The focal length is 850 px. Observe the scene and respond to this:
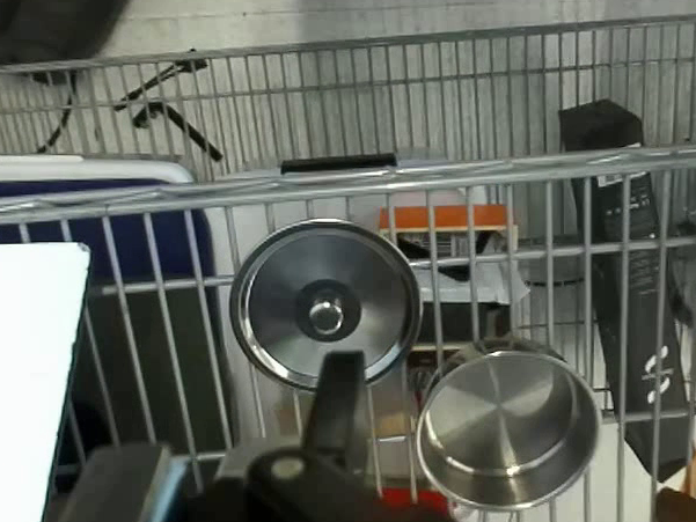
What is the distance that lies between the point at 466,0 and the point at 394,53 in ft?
0.36

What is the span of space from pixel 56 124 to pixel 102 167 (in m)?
0.28

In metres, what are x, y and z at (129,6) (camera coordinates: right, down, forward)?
(-0.257, -0.304, 1.066)

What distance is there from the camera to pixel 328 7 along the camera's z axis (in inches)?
41.55

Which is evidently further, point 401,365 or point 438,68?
point 438,68

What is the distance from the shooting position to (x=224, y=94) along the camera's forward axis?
3.560 feet

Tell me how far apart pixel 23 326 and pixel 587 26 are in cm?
79.5

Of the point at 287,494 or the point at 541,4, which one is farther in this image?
the point at 541,4

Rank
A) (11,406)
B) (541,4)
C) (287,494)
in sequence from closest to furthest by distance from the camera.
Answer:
1. (287,494)
2. (11,406)
3. (541,4)

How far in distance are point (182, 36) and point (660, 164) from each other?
777 mm

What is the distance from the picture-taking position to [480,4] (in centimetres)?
104.0

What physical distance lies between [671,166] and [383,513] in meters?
0.38

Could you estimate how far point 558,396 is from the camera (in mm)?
440

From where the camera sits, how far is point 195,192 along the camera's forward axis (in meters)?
0.45

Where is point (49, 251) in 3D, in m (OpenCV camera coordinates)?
(-0.144, -0.004, 0.437)

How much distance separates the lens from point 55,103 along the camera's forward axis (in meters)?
1.09

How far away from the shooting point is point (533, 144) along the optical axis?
107.4cm

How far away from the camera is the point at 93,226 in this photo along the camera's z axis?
46.1cm

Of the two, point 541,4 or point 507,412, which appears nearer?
point 507,412

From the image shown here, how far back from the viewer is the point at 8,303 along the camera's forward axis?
419 millimetres

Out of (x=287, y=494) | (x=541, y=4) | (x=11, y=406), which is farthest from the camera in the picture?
(x=541, y=4)

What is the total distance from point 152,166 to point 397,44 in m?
0.35

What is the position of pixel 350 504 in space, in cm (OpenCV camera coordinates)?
(0.0, 2.9, 9.9)
